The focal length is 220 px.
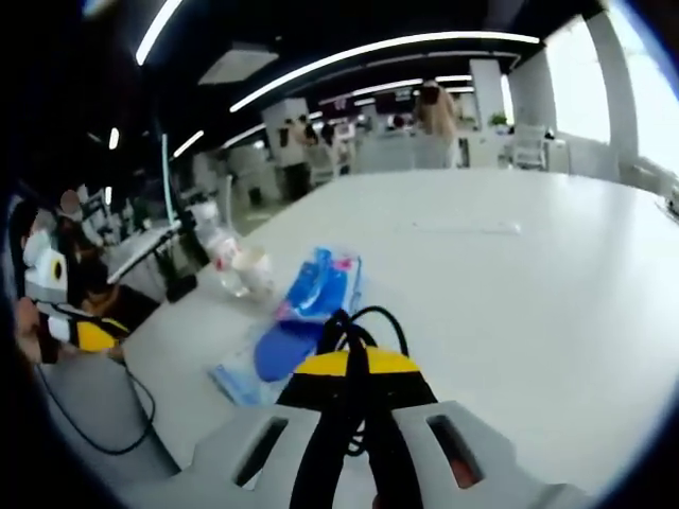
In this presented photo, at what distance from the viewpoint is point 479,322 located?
0.229 metres

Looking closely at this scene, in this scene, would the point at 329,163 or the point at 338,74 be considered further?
the point at 338,74

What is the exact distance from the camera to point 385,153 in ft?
3.596

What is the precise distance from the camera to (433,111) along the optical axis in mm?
2129

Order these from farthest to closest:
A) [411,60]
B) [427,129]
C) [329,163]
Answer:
[411,60] → [329,163] → [427,129]

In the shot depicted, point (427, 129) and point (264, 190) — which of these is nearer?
point (427, 129)

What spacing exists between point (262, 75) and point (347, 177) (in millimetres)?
3682

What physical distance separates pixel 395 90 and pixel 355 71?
1287 mm

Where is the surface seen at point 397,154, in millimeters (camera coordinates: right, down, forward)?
(245, -488, 1076)

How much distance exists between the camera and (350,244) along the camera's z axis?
0.472 metres

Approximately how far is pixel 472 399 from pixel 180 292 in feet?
1.926

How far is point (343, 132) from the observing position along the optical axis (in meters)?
3.304

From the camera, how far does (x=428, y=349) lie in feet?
0.723

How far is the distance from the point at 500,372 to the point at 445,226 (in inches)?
13.29

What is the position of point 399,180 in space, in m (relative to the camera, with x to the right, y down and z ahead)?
(0.196, -0.269, 0.849)

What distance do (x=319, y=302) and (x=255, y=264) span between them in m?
0.119

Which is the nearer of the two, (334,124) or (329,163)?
(329,163)

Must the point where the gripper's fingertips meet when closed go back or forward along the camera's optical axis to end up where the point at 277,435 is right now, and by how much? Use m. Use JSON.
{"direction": "back", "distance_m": 0.081}

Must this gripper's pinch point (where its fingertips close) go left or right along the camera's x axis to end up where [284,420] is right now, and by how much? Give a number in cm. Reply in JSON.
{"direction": "left", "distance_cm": 3.0}

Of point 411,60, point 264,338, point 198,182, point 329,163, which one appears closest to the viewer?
point 264,338

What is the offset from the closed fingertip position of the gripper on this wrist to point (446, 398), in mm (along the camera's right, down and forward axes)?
(79, 86, 36)

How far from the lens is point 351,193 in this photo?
32.15 inches

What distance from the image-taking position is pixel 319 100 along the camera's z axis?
338.4 centimetres

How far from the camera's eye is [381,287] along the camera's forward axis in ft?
1.087

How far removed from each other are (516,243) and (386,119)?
128.99 inches

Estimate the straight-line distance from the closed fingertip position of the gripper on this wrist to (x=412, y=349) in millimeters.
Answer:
127

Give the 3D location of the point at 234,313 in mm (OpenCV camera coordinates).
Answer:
(-200, 113, 345)
